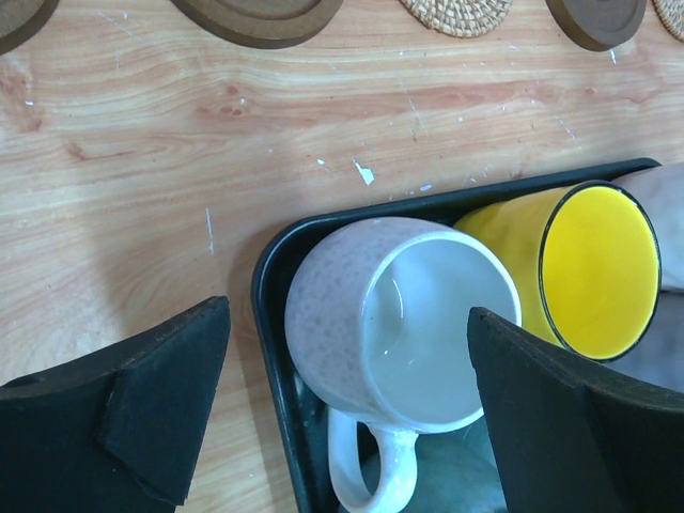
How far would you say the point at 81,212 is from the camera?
0.18 metres

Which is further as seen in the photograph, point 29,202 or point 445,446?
point 445,446

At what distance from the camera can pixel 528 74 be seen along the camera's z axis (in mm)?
297

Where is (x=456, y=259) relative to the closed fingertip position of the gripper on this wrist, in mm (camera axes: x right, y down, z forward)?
(49, -19, 35)

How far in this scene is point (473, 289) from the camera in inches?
7.46

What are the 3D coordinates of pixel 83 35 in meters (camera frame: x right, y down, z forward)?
(-0.120, -0.101, 0.186)

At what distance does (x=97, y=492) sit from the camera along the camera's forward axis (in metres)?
0.08

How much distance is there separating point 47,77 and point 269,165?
10.3 cm

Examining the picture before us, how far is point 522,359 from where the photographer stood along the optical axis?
3.95 inches

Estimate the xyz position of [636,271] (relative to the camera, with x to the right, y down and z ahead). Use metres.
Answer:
(0.153, 0.006, 0.220)

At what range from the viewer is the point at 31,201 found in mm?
177

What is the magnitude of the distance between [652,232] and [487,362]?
0.501 ft

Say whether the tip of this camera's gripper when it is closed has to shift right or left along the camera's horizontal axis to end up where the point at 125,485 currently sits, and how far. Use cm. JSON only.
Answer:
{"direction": "left", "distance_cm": 4.4}

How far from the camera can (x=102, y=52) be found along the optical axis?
189mm

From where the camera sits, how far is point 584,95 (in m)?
0.32

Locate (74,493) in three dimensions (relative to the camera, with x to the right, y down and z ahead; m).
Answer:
(-0.047, 0.040, 0.071)

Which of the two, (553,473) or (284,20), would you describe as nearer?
(553,473)

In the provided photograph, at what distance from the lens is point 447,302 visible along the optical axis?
8.10 inches

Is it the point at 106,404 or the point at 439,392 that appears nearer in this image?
the point at 106,404

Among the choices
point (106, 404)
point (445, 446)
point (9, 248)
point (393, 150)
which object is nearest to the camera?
point (106, 404)

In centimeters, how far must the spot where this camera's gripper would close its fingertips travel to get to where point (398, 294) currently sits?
8.6

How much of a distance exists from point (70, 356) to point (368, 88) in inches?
8.13

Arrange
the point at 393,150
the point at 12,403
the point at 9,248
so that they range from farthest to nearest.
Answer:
1. the point at 393,150
2. the point at 9,248
3. the point at 12,403

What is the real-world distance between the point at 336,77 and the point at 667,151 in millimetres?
316

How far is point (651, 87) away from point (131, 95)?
40.4 centimetres

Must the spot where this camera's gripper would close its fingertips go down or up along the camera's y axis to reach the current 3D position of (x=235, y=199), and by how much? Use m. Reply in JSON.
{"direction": "up", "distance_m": 0.050}

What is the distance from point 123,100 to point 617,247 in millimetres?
262
